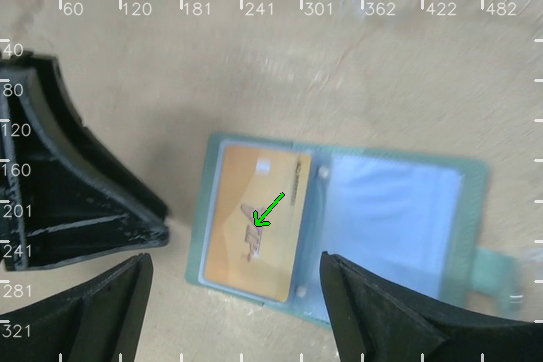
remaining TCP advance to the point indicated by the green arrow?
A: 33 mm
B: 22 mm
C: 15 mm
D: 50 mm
D
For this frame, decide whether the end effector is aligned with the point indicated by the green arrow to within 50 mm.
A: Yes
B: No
A
